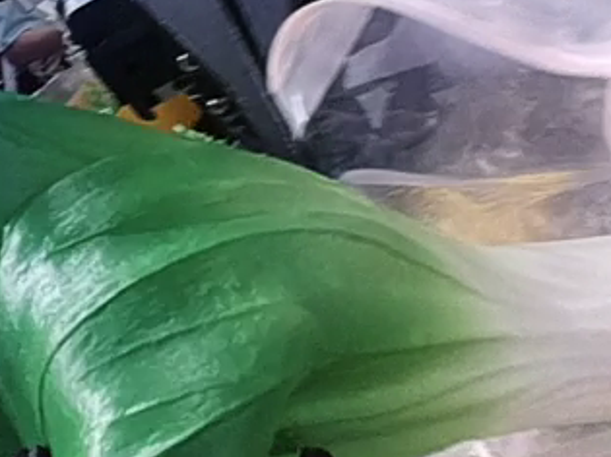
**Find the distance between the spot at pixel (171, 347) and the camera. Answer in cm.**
Roughly 8.4 centimeters.

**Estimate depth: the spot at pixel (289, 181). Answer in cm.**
It's about 10.7 centimeters away.

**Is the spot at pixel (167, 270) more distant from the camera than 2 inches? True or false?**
True

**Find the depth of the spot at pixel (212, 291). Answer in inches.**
Roughly 3.5 inches.

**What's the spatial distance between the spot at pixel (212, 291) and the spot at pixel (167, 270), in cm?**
Around 0.7 centimeters, point to point.

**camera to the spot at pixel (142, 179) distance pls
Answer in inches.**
Somewhere near 3.9 inches.

